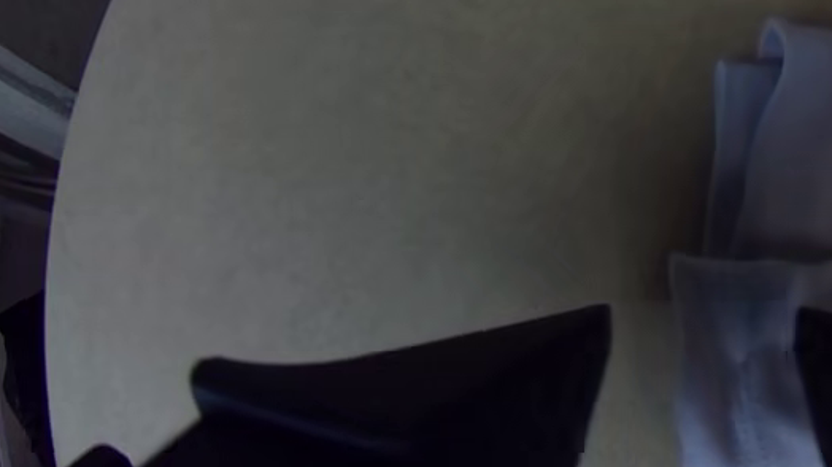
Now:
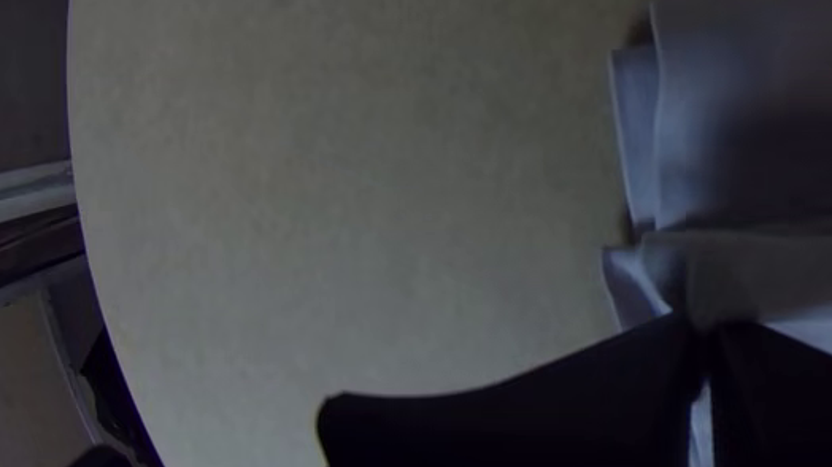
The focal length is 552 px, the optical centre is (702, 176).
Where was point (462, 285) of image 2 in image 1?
[488, 276]
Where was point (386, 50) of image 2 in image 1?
[482, 27]
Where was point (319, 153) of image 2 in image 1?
[374, 105]
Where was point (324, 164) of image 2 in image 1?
[375, 117]
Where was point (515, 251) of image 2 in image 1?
[560, 251]
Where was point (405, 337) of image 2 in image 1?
[398, 324]
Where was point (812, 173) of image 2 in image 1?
out of view
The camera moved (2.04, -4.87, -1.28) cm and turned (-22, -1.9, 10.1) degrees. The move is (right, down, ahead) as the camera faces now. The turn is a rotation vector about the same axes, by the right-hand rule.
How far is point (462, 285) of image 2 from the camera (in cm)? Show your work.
Match in image 1: (488, 276)
Lens distortion: too large to triangulate
Depth ≈ 14.8 cm
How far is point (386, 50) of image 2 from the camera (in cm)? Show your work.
Match in image 1: (482, 27)
Lens distortion: too large to triangulate
Depth ≈ 13.9 cm
